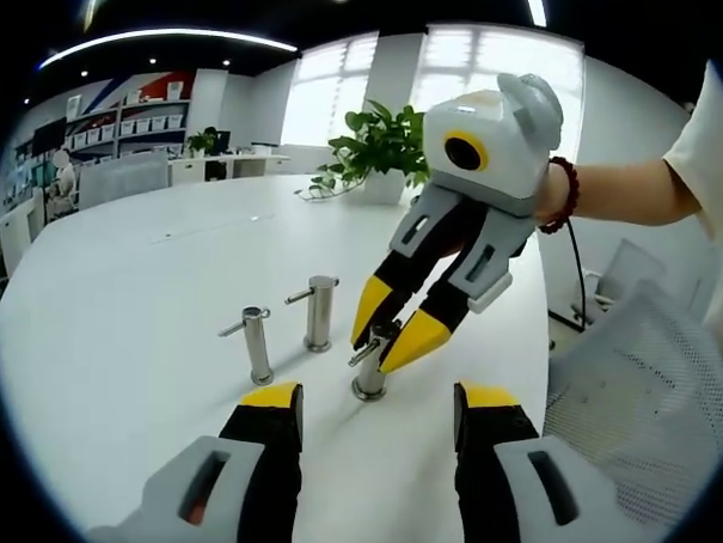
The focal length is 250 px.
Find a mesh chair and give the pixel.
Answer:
[644, 396]

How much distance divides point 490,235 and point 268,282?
0.252 metres

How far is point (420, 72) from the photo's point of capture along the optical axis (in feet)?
6.956

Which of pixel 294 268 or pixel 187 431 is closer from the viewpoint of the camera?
pixel 187 431

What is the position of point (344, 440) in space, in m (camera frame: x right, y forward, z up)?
(-0.013, 0.141, -0.112)

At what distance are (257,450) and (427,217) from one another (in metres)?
0.160

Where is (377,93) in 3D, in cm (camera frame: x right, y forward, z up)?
(15.6, 248.6, 211.9)

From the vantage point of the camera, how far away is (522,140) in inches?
3.70

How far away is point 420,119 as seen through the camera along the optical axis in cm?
69.4

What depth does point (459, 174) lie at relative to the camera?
0.135 meters

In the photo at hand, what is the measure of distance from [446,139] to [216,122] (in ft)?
18.722

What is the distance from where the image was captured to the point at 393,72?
7.473 ft

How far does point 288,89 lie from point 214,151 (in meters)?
1.857

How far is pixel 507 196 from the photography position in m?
0.124

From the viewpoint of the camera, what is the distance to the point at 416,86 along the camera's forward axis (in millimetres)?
2194

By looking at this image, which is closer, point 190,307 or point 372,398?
point 372,398

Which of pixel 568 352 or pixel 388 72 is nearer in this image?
pixel 568 352

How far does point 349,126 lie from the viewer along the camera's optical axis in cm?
79.2
